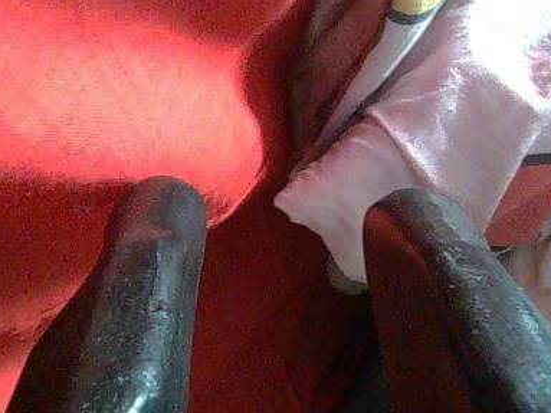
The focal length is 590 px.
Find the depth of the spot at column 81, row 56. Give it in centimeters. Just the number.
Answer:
9.5
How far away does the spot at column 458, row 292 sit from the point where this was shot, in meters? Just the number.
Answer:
0.069
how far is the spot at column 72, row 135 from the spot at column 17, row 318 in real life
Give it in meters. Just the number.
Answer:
0.051
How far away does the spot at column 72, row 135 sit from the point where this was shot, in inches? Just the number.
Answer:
3.8
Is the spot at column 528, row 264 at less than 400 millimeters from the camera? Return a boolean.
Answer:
True
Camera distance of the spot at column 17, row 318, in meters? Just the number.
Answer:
0.124
